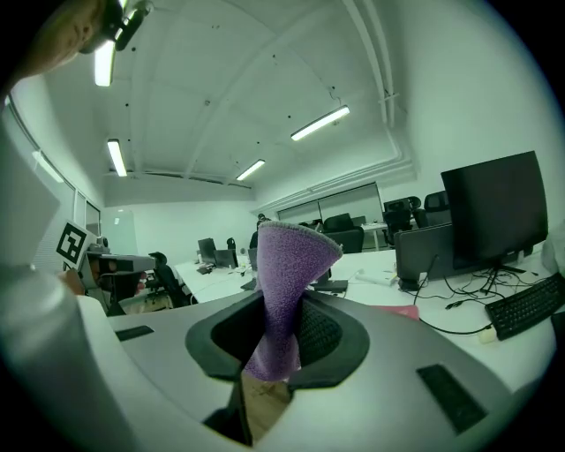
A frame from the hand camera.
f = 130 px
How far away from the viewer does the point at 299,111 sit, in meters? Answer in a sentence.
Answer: The depth of the point at 299,111 is 2.30 meters.
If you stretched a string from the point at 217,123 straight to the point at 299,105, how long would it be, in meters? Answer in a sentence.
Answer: The segment joining the point at 217,123 and the point at 299,105 has a length of 1.65 meters.
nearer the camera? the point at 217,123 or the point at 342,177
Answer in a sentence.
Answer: Of the point at 217,123 and the point at 342,177, nearest the camera position is the point at 217,123.
